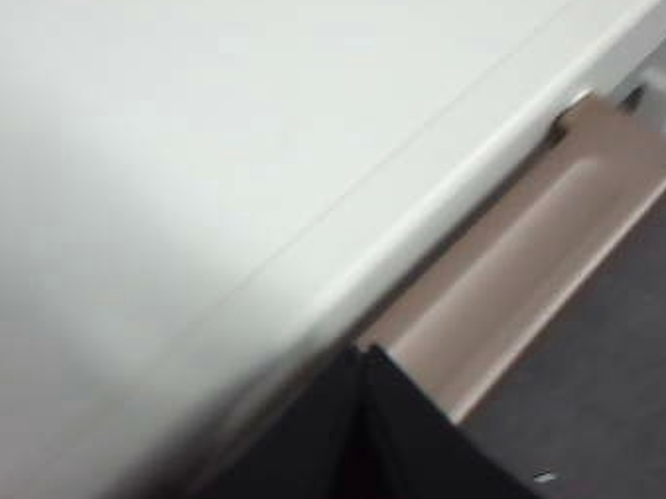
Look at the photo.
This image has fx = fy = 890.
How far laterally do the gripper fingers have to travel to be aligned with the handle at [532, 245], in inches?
Estimate: 1.3 inches to the right.
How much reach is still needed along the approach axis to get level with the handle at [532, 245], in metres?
Still 0.055 metres.
